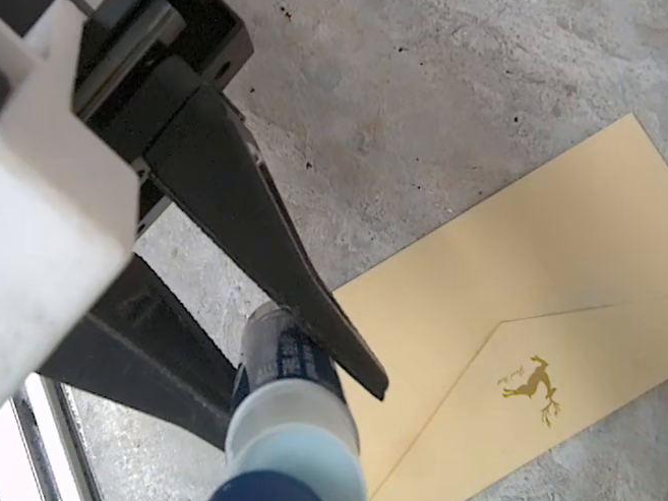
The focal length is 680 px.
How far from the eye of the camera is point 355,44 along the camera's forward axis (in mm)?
371

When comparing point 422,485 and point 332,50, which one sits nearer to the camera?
point 422,485

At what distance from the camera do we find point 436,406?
1.130 ft

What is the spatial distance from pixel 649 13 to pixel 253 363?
1.036 feet

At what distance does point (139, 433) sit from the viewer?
1.134ft

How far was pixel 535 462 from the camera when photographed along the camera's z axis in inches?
13.52

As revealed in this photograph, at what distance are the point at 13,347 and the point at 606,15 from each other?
37.2 centimetres

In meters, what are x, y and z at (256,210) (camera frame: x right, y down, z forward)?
(-0.018, -0.008, 0.149)

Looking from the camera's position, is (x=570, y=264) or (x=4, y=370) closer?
(x=4, y=370)

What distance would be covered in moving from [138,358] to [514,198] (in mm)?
252

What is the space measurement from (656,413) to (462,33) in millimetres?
200

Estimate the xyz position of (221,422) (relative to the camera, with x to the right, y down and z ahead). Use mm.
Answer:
(-27, 37, 160)

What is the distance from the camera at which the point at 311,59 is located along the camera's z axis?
1.216 feet

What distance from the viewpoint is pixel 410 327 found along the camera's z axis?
35.0 cm

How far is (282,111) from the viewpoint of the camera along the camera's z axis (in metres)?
0.37

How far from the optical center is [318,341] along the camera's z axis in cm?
16.2
